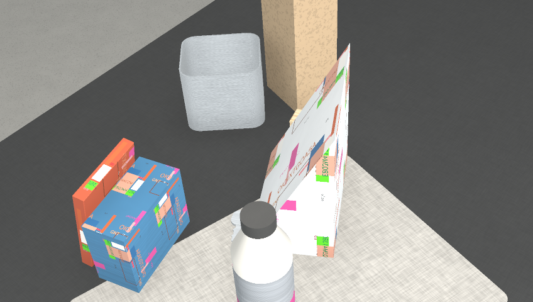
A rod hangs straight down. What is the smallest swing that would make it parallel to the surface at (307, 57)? about 0°
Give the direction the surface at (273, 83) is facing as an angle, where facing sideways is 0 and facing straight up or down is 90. about 0°
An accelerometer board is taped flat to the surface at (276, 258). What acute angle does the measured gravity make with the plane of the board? about 26°
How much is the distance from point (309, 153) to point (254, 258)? about 13.0 centimetres
